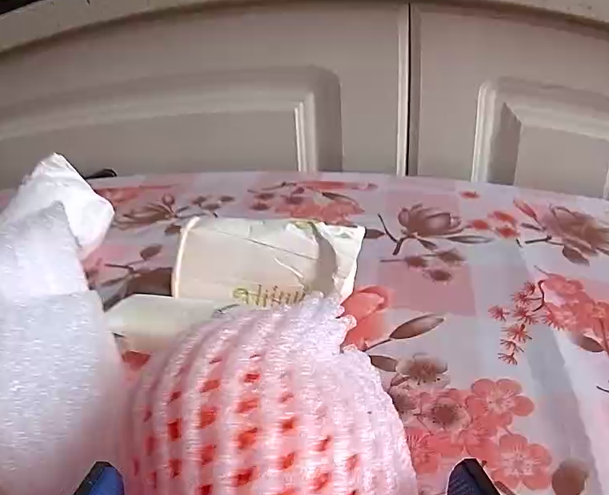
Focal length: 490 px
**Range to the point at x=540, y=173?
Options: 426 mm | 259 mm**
426 mm

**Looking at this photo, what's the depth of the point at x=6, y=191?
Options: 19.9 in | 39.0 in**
19.9 in

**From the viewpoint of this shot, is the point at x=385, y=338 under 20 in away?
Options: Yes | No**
Yes

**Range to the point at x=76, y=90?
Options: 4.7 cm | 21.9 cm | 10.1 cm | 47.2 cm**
47.2 cm

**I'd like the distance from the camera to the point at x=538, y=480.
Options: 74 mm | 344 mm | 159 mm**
159 mm

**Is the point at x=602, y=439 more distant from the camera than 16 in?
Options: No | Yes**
No

